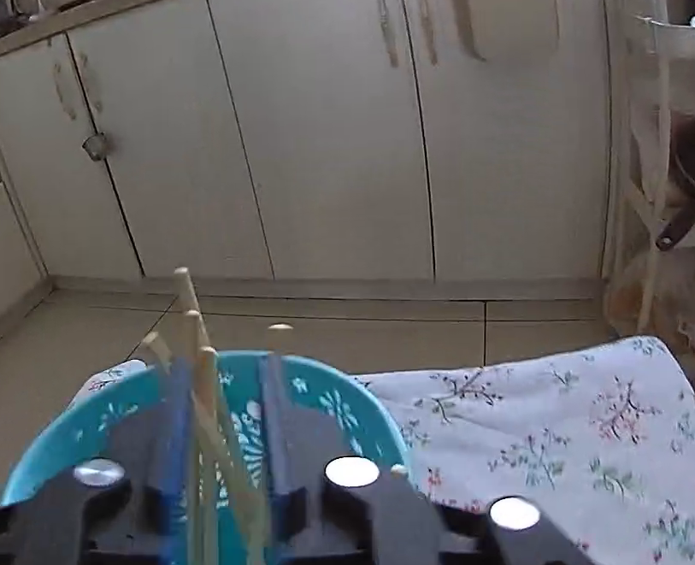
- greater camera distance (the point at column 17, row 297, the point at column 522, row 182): point at column 17, row 297
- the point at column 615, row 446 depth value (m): 0.309
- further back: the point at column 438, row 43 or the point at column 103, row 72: point at column 103, row 72
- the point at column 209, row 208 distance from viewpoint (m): 1.164
